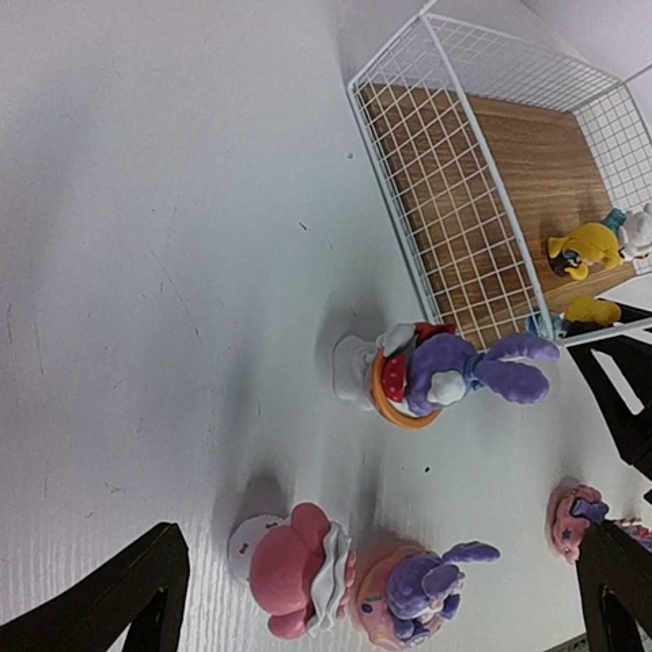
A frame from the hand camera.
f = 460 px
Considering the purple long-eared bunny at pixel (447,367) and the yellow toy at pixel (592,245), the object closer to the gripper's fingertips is the purple long-eared bunny.
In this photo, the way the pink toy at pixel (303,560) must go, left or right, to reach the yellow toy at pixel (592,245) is right.
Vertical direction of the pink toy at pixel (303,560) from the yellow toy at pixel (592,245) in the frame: down
